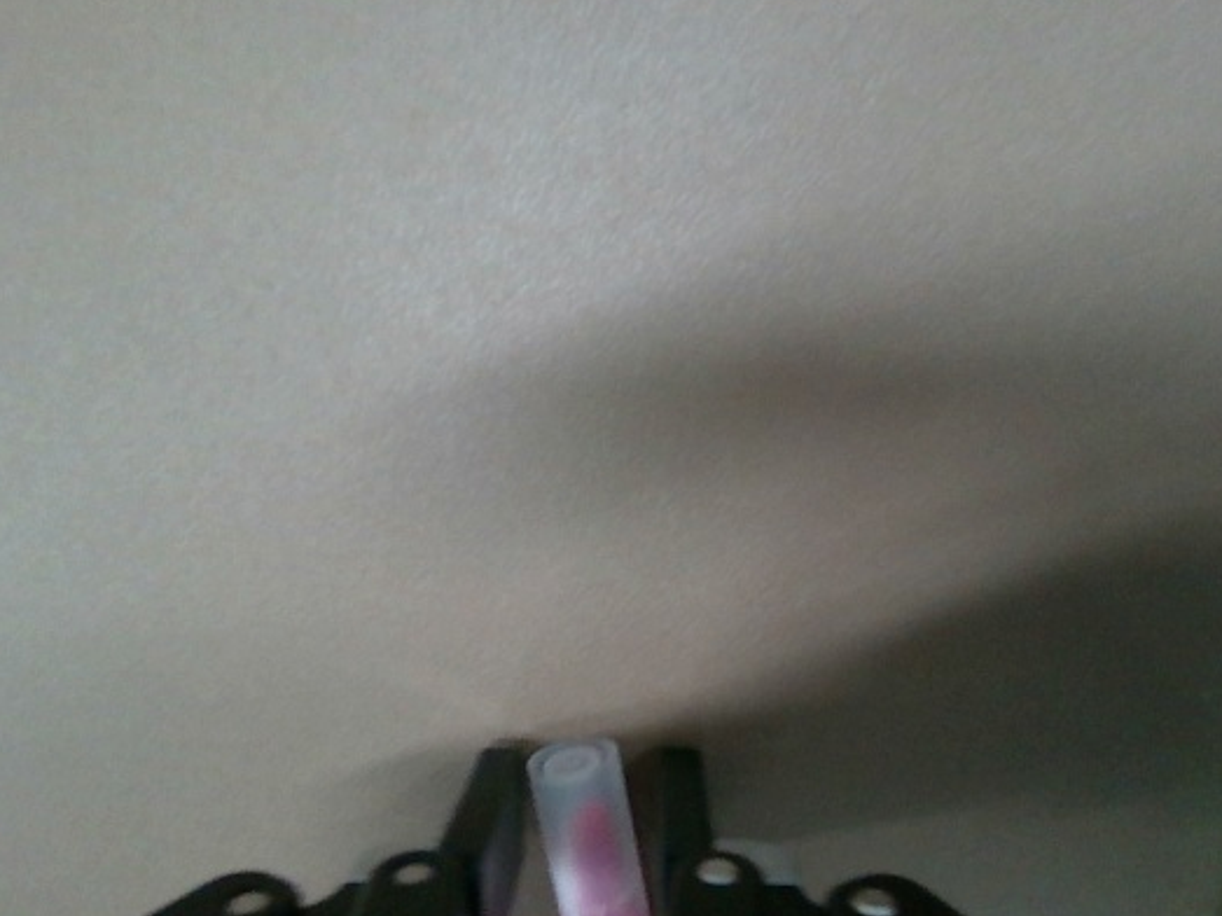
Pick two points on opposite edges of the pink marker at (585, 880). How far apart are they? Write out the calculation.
Physical size ≈ 1.6 cm
Edges: (552, 887), (644, 869)
Size in pixels = sqrt((644 - 552)^2 + (887 - 869)^2) = 94 px
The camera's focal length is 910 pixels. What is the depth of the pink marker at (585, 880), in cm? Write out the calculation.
Distance from the camera = focal length * physical size / size in pixels = 910 * 1.6 / 94 = 15.5 cm
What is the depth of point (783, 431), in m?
0.14
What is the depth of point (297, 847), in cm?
16.3
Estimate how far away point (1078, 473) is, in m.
0.14
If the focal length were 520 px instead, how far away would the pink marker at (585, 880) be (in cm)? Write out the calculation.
Distance from the camera = focal length * physical size / size in pixels = 520 * 1.6 / 94 = 8.9 cm
